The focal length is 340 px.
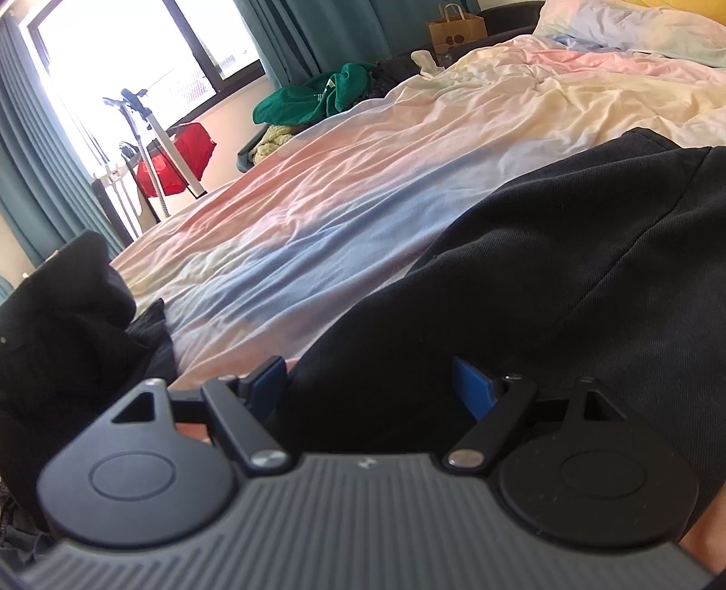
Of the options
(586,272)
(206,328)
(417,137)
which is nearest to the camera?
(586,272)

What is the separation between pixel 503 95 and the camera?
1.571 ft

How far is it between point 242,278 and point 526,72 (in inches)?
25.75

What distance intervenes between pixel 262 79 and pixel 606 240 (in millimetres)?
1853

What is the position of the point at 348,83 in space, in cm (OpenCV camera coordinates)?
(-8.5, -79.4, 119.0)

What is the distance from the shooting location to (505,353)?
0.15 metres

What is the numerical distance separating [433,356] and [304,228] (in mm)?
293

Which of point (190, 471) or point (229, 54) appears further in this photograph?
point (229, 54)

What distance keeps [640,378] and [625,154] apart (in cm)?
20.8

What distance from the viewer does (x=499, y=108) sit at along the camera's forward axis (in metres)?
0.45

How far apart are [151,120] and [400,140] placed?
103.6 centimetres

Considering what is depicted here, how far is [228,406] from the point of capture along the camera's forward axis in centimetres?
7.6

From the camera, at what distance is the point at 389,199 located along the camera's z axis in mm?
349

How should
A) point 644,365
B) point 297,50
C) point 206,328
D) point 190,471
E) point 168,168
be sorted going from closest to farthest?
point 190,471
point 644,365
point 206,328
point 168,168
point 297,50

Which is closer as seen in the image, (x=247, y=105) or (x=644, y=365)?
(x=644, y=365)

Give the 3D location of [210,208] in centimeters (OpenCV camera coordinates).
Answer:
(-30.7, -14.2, 59.2)

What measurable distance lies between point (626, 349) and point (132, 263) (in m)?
0.76

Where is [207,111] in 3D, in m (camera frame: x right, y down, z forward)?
(-0.894, -0.937, 1.534)

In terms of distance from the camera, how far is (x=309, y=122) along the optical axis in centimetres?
139.6

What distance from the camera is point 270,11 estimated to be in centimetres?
120.7

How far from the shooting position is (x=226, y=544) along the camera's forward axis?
0.04 metres

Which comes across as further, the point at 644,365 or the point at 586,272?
the point at 586,272

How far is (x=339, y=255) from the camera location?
12.46 inches
